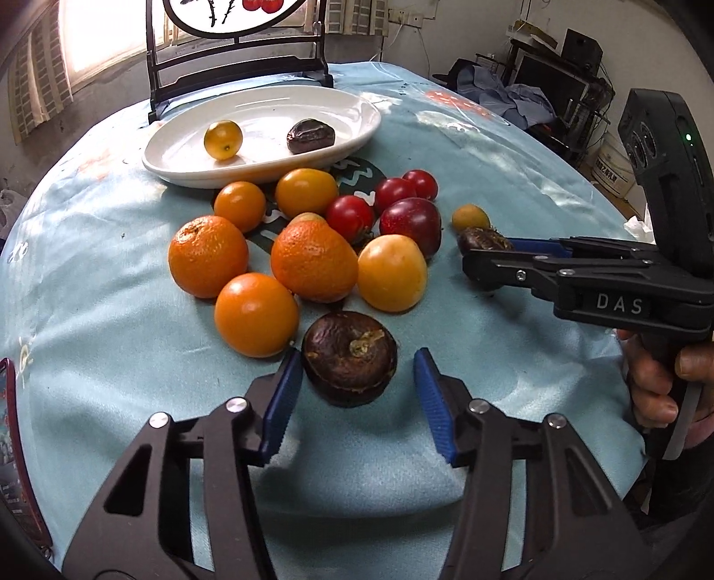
Relative to the camera, point [193, 446] sits at a depth of 6.0 centimetres.
From the camera's viewpoint, the farther of point [200, 351] and point [588, 231] is point [588, 231].
The 3D distance between point [336, 140] and point [193, 446] comes to 27.7 centimetres.
Point [348, 62] has a depth from the camera of 92.6 centimetres.
From the viewpoint of this photo, point [273, 119] is 29.0 centimetres away.
